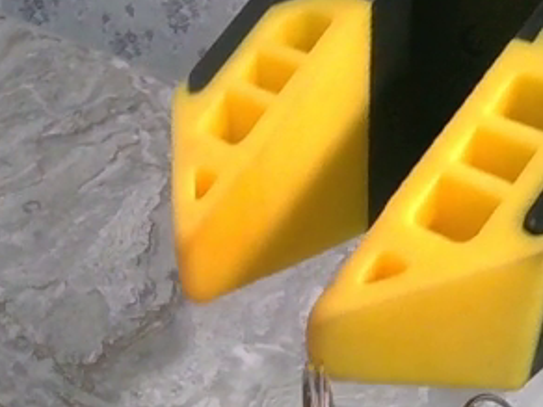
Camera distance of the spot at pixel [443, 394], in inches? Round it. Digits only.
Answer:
18
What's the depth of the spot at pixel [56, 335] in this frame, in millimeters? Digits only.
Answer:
446
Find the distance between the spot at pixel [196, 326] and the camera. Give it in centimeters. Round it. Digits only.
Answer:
47
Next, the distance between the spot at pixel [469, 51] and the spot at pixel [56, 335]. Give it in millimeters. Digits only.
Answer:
356
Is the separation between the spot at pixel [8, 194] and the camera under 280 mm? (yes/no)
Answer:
no
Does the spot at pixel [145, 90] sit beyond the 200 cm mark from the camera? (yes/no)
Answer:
no
